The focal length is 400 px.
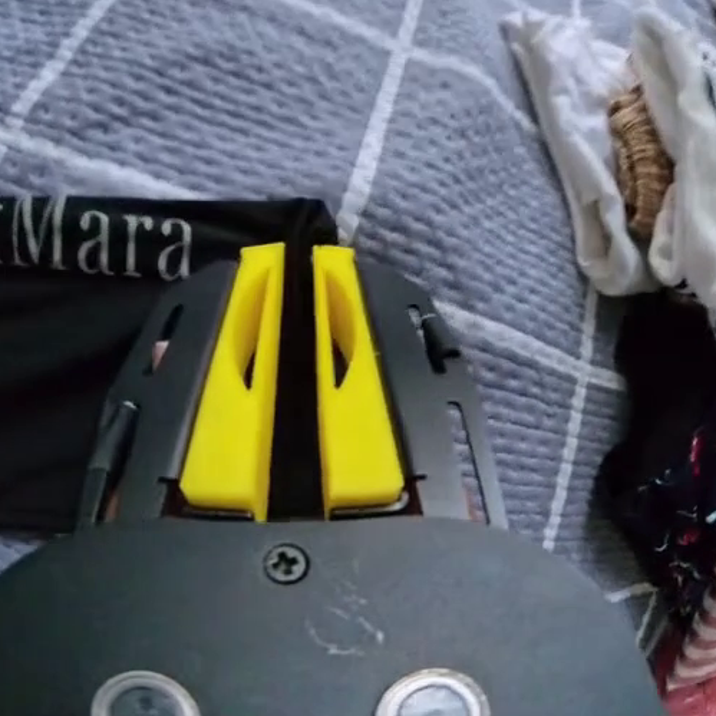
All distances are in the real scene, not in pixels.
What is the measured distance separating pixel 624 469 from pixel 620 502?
0.084 ft

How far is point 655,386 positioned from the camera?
0.263 meters

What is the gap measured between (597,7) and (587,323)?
42.6cm

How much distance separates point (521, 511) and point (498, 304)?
129 millimetres

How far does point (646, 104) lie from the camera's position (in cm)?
22.6

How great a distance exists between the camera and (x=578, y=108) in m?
0.250

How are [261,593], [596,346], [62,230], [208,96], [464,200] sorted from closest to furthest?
1. [261,593]
2. [62,230]
3. [208,96]
4. [464,200]
5. [596,346]

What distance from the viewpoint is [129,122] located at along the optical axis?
166 mm

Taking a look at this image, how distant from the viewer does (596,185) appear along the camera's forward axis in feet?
0.808

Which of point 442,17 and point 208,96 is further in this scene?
point 442,17

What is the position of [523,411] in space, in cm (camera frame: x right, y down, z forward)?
(10.1, 3.6, 24.2)

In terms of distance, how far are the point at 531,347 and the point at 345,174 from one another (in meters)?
0.155

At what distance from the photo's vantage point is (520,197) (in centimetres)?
25.0

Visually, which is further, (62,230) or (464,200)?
(464,200)

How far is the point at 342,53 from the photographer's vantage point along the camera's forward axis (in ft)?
0.681

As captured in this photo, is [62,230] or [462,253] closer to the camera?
[62,230]

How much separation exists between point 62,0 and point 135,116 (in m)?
0.127

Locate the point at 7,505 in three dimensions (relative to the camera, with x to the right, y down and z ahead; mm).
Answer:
(-161, 84, 145)

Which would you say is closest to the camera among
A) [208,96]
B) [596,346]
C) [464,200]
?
[208,96]

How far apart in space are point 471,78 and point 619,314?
0.214 metres

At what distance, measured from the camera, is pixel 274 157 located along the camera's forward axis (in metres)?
0.191

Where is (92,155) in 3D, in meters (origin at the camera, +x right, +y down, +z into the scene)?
(-0.138, -0.098, 0.160)

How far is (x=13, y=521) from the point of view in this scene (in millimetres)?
146
